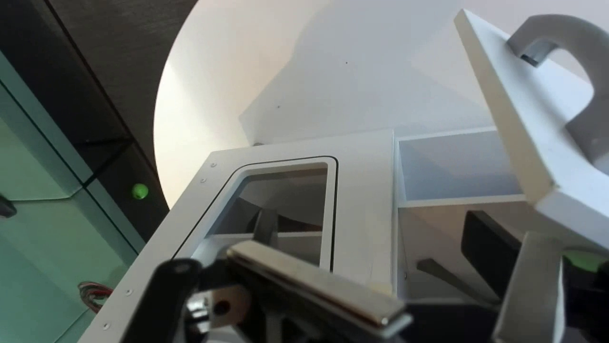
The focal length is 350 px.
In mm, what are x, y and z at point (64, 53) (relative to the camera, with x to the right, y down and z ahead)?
(-956, -478, 1391)

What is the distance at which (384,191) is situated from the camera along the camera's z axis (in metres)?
0.332

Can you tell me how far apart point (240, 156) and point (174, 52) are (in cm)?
17.2

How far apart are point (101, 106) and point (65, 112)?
0.740ft

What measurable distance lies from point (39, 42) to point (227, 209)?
1486 mm

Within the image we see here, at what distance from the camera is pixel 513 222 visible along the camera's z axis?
309 mm

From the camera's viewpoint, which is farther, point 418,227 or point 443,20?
point 443,20

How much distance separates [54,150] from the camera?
1301 millimetres

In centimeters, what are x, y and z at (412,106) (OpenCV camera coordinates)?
(13.9, -8.6, 45.2)

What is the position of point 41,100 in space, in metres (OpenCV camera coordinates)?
(-1.195, -0.329, 1.586)

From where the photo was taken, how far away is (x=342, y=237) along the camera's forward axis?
0.982 feet

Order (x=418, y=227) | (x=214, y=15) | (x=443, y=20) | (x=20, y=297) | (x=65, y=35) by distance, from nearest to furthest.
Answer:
(x=418, y=227)
(x=443, y=20)
(x=214, y=15)
(x=65, y=35)
(x=20, y=297)

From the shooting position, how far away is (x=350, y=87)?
0.456 m

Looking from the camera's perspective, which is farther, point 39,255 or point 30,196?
point 39,255

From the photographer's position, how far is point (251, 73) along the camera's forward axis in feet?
1.558

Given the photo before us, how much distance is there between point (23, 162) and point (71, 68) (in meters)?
0.429

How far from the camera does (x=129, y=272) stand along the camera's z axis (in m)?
0.341

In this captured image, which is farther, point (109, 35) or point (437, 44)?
point (109, 35)

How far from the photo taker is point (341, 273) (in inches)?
10.62

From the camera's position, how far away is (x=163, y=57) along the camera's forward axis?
51.56 inches

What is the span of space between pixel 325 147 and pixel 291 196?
0.249ft

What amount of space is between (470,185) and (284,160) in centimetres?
22.9

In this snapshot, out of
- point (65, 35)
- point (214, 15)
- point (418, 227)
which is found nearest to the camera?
point (418, 227)
